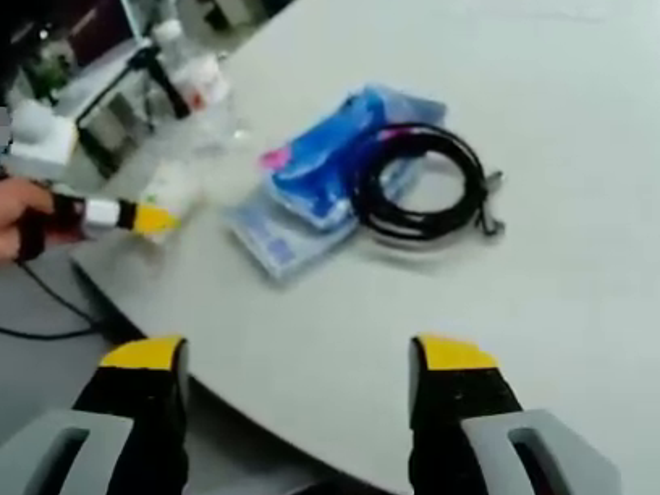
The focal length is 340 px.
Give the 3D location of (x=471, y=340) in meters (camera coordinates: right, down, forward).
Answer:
(0.086, 0.058, 0.191)

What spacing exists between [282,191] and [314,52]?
35.4cm

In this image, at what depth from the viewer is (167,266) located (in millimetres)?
322

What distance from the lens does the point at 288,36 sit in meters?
0.591

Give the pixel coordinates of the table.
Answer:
(612,131)

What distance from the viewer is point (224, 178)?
37.4 cm

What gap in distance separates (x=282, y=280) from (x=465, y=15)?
0.471 metres

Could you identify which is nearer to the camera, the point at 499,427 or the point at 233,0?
the point at 499,427

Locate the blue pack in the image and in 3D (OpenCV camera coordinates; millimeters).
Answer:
(337, 156), at (7, -74, 274)

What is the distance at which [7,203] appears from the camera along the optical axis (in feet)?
0.625

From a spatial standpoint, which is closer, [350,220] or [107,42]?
[350,220]

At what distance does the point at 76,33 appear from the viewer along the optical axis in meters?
0.504

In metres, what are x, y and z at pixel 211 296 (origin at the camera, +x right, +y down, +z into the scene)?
(-0.100, 0.044, 0.280)

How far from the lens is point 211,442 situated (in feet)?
0.695

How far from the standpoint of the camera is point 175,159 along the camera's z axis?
45.1 centimetres

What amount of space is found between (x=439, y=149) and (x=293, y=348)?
0.187 meters

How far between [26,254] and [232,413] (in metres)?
0.236

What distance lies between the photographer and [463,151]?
241 millimetres

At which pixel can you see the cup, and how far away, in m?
[172, 188], 0.325 m

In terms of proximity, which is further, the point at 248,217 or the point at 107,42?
the point at 107,42
